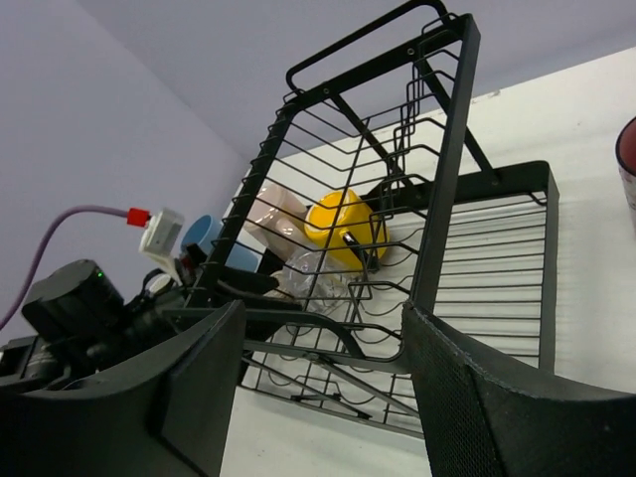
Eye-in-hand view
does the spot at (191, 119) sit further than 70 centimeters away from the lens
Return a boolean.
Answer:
True
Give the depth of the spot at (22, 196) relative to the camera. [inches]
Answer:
Roughly 28.4 inches.
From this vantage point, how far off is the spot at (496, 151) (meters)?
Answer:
Roughly 0.529 meters.
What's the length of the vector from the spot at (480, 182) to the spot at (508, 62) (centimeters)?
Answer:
Roughly 27.2 centimeters.
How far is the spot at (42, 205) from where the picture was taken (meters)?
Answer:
Roughly 0.744 meters.
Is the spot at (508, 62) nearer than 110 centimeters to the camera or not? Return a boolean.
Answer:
True
